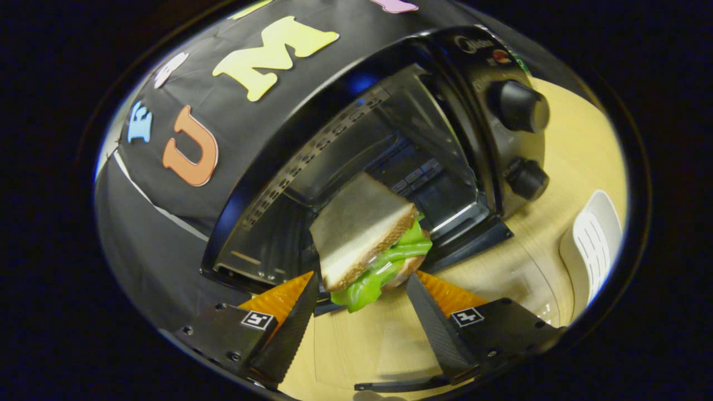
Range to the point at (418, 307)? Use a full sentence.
The point at (418, 307) lies at roughly 104 mm from the camera.

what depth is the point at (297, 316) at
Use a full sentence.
The distance between the lens and the point at (297, 316) is 84 mm.

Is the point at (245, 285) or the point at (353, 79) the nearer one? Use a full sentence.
Looking at the point at (245, 285) and the point at (353, 79), the camera sits closer to the point at (353, 79).

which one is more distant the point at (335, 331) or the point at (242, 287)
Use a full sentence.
Out of the point at (335, 331) and the point at (242, 287), the one further from the camera is the point at (335, 331).

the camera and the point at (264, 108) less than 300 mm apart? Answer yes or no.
no

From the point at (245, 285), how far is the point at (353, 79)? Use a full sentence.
The segment joining the point at (245, 285) and the point at (353, 79) has a length of 246 mm.

